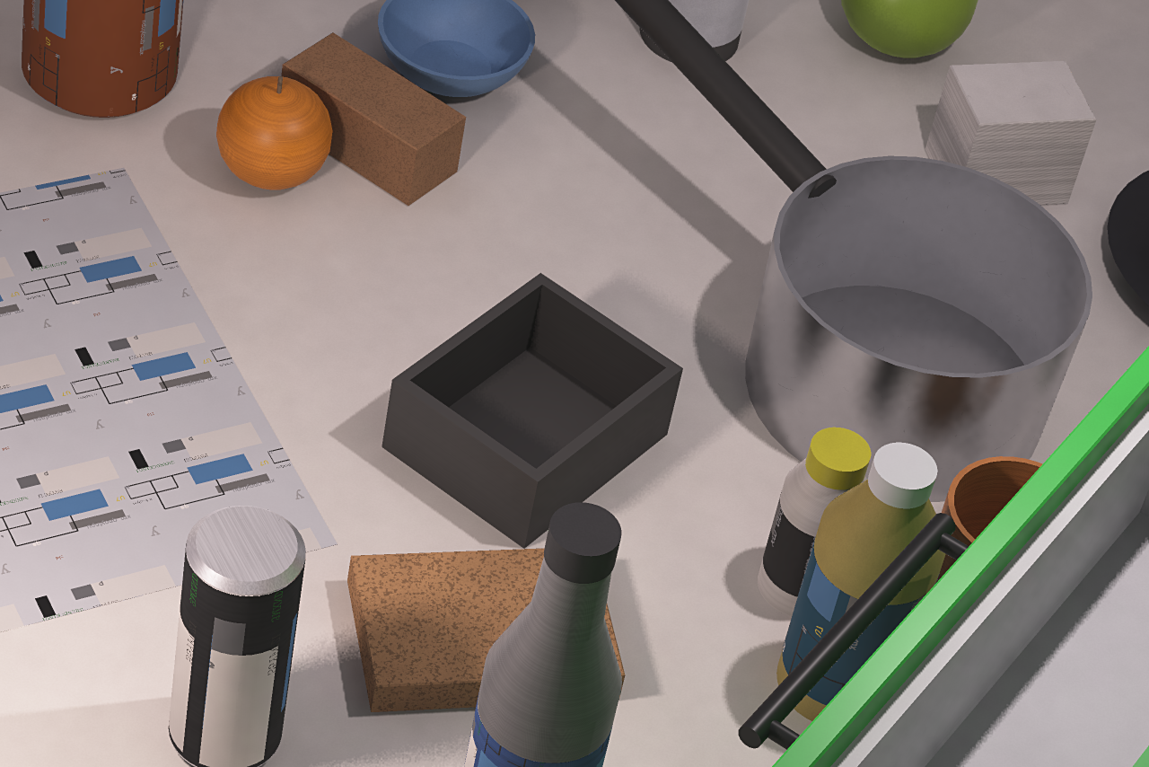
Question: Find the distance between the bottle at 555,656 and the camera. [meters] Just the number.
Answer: 1.36

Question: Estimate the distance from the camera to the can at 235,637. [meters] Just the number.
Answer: 1.43

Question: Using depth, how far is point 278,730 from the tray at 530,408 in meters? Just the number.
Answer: 0.27

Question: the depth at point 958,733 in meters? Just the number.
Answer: 1.39

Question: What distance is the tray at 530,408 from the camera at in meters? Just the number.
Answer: 1.70

